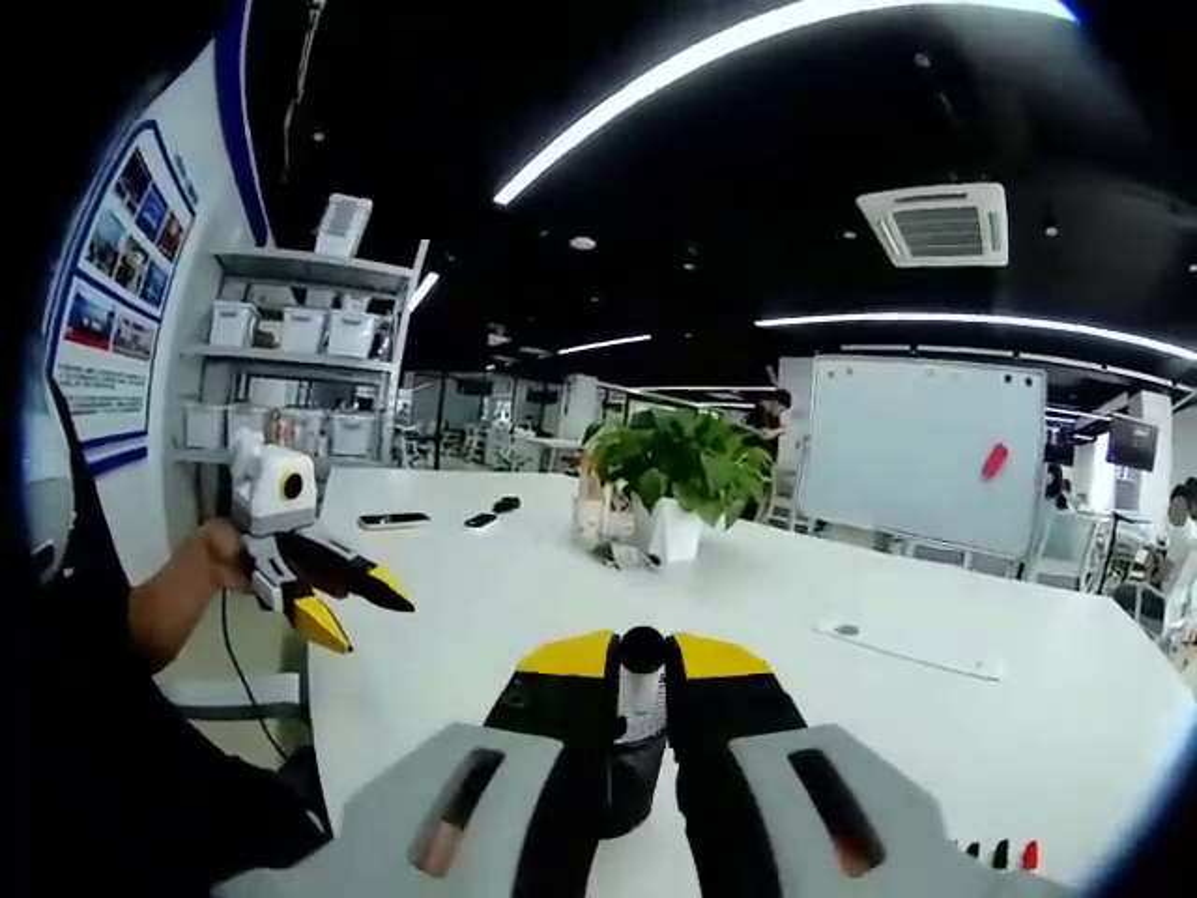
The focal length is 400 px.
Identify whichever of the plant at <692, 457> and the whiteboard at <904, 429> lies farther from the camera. The whiteboard.
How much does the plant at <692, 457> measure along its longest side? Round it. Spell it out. Thirty-seven centimetres.
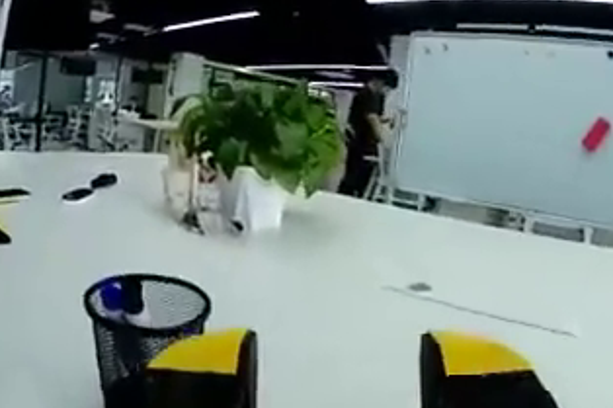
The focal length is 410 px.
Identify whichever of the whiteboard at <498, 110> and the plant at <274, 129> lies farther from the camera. The whiteboard.
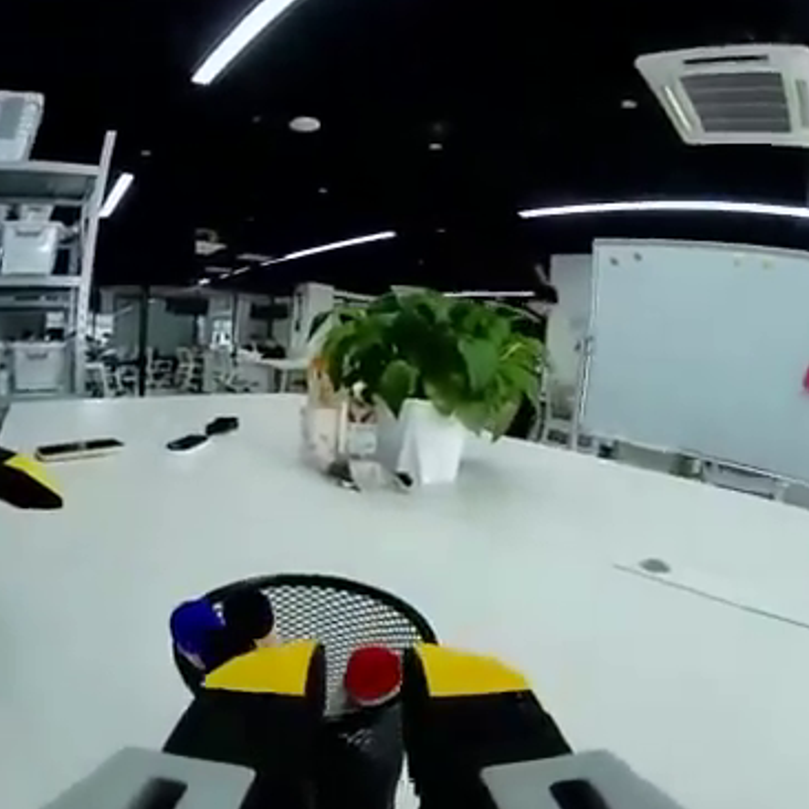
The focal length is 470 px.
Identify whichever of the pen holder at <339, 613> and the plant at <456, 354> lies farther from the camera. The plant.
